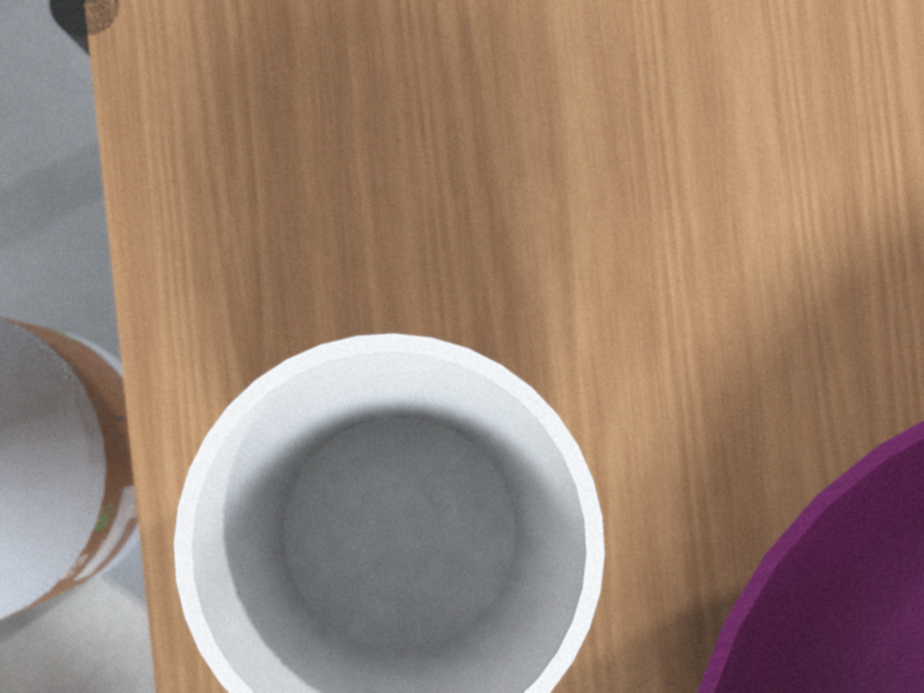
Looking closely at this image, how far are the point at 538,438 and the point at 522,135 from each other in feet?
0.323

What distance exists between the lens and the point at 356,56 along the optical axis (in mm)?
655

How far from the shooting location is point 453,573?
0.649 metres

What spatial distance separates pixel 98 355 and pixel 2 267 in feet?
0.212

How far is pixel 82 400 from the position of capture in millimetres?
744

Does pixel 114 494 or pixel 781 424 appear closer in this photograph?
pixel 781 424

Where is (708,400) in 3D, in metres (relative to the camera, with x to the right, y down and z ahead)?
(0.050, 0.011, 0.654)

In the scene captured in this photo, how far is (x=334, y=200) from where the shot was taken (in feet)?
2.148

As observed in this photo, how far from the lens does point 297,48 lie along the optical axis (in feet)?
2.151

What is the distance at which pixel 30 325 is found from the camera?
31.70 inches

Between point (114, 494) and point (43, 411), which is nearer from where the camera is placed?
point (43, 411)

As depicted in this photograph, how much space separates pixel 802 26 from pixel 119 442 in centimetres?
22.6

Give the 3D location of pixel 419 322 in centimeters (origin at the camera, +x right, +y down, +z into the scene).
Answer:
(-0.9, -0.5, 65.4)

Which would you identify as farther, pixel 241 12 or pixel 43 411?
pixel 43 411

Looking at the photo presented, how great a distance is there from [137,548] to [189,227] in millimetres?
270

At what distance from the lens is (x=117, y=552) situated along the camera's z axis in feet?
2.831

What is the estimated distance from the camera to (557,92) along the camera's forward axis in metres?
0.655
